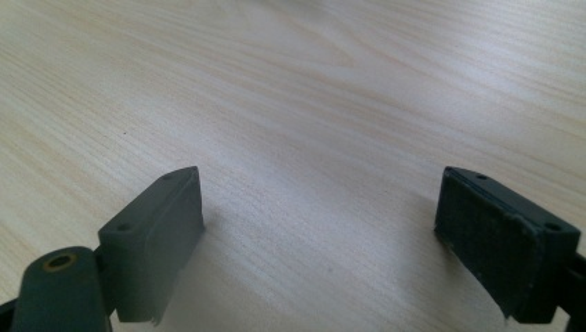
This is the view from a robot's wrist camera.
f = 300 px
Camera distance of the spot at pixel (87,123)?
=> 0.126 meters.
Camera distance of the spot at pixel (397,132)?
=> 0.122 meters.
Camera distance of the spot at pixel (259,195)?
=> 0.110 meters.
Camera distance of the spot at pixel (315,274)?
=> 0.097 meters.
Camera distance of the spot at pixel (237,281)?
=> 0.096 meters.
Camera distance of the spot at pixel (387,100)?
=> 0.130 meters.
